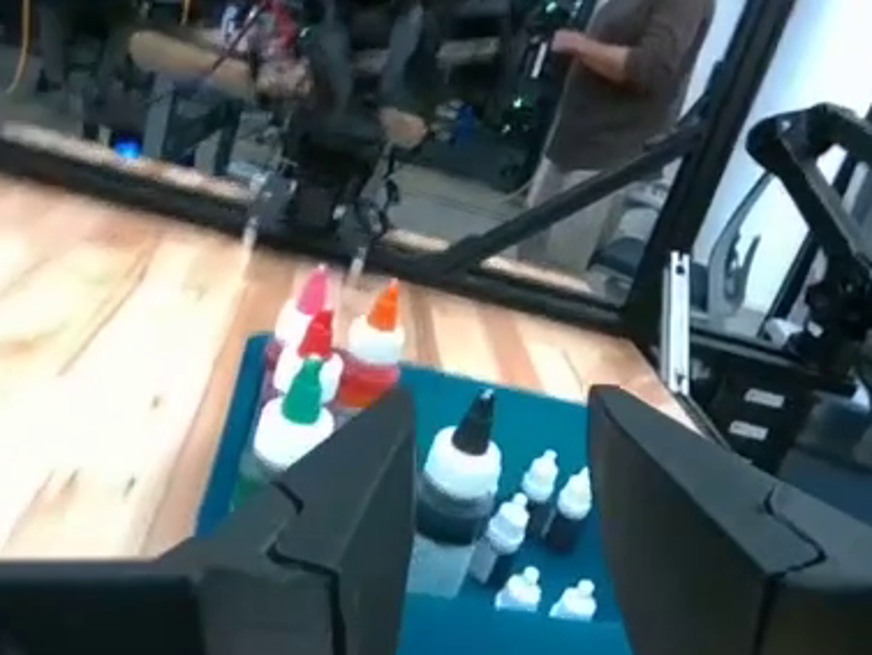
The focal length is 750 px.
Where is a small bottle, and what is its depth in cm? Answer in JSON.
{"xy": [505, 540], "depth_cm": 36.4}
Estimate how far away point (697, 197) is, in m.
0.78
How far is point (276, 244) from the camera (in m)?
0.76
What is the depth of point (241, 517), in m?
0.07
